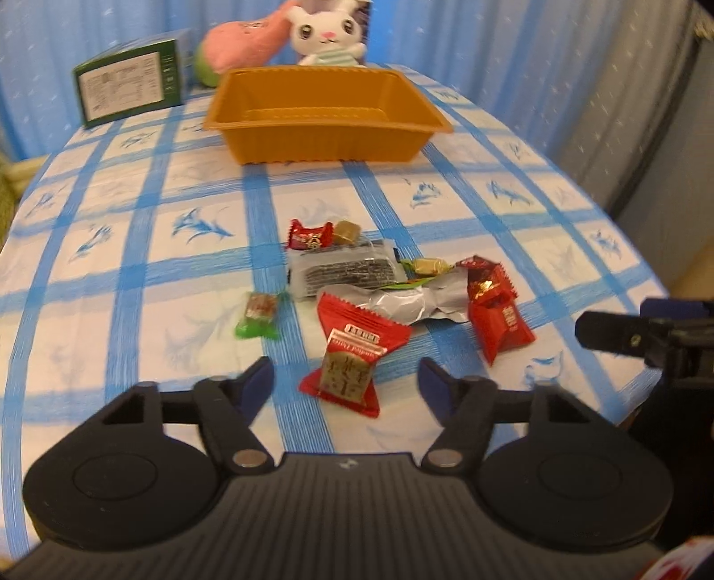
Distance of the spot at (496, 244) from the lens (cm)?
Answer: 31.3 centimeters
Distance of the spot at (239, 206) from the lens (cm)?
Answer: 31.1 centimeters
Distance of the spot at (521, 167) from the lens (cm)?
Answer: 43.3 centimeters
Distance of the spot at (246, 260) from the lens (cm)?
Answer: 26.7 centimeters
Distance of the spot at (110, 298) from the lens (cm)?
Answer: 22.6 centimeters
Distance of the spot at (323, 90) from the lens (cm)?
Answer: 45.1 centimeters
